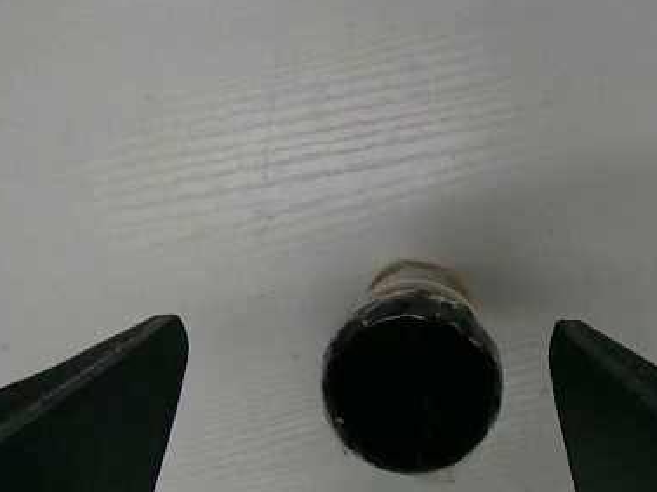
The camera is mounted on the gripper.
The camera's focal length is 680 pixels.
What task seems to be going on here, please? Possibly reaching to grasp an object
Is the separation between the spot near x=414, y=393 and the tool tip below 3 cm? yes
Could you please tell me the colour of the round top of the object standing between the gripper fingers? Black
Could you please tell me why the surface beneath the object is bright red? The surface is actually a pale whitish grey, not bright red.
